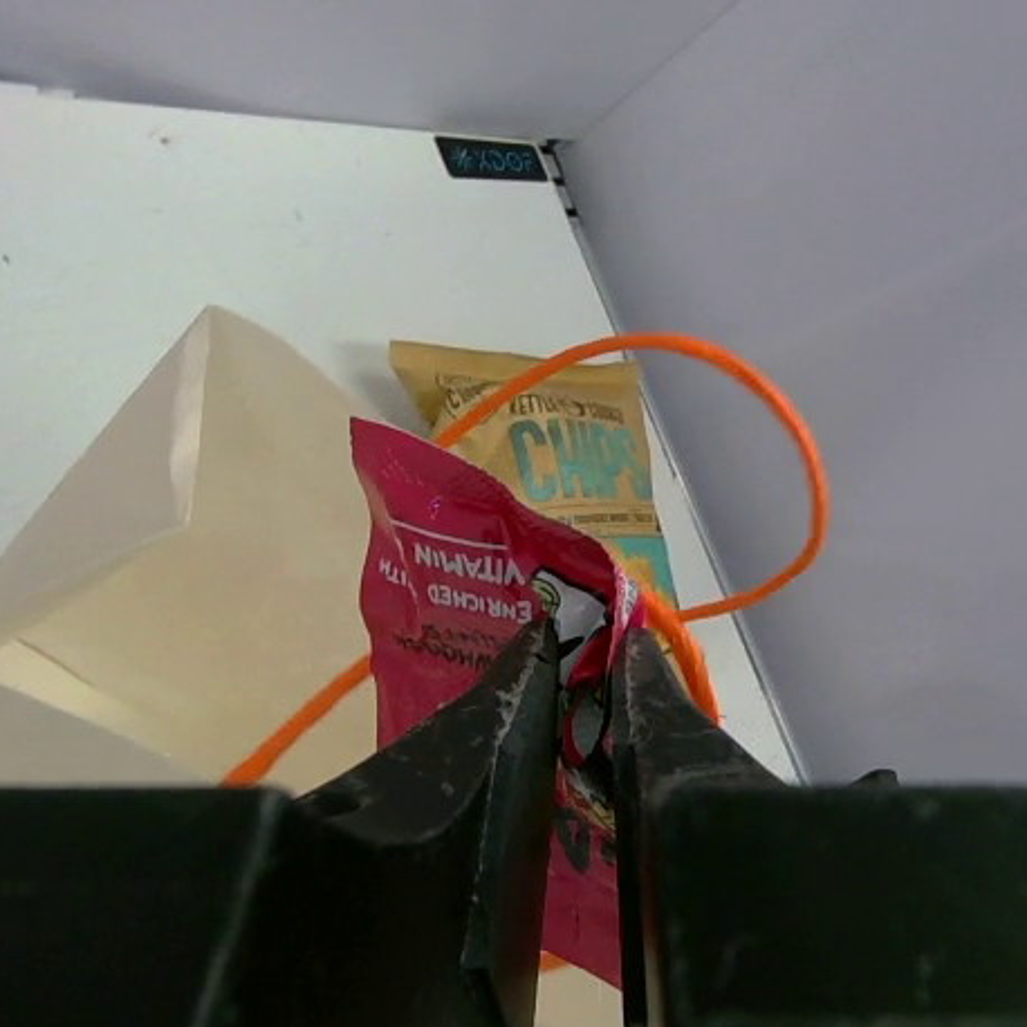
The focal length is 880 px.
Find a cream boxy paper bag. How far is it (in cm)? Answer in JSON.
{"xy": [171, 604], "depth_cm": 40.1}
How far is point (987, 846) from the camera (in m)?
0.033
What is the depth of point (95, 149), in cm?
46.9
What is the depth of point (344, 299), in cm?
55.7
